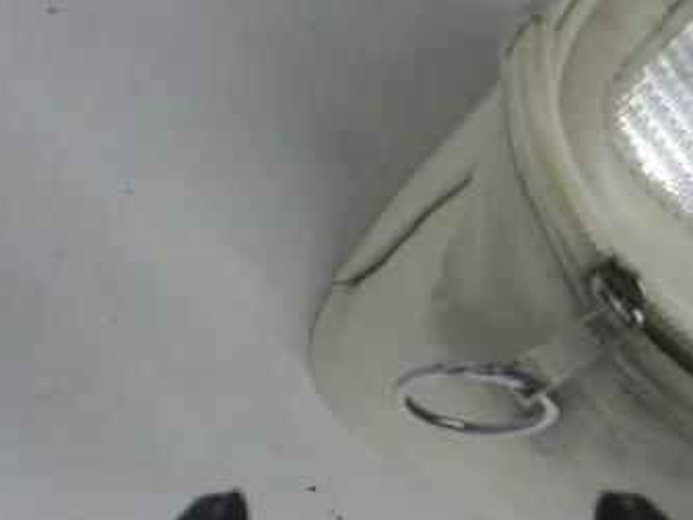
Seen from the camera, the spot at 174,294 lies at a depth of 29 centimetres.
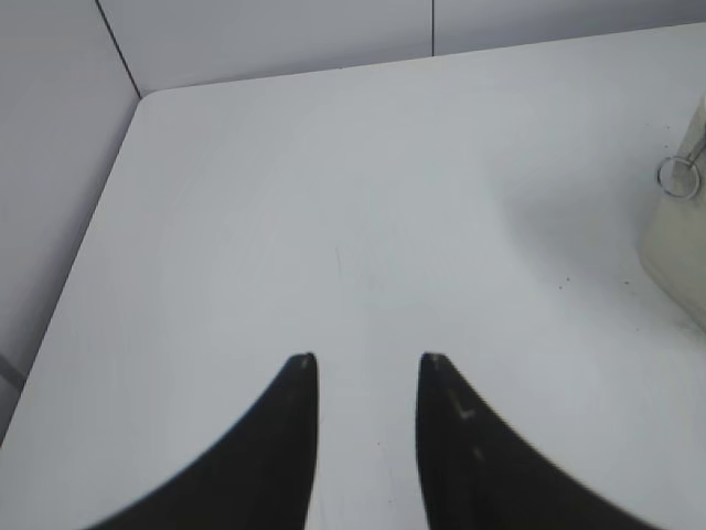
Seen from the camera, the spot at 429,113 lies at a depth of 62 centimetres.
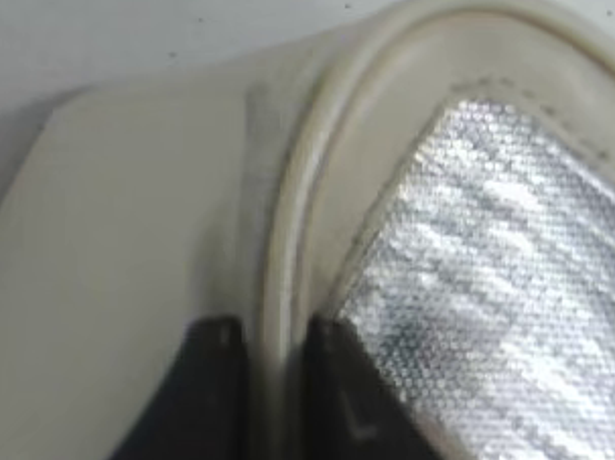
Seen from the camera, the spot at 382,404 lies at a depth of 10 centimetres.
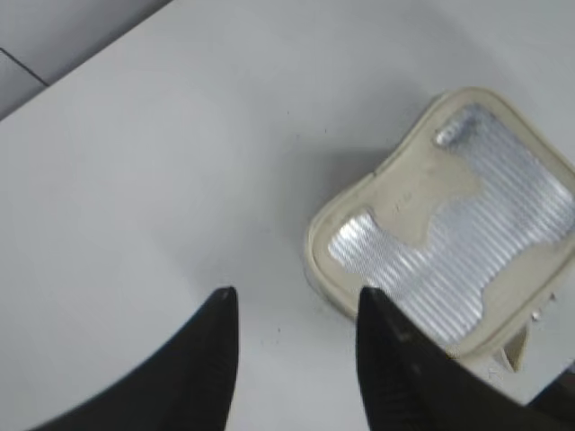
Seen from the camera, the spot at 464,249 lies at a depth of 30 centimetres.
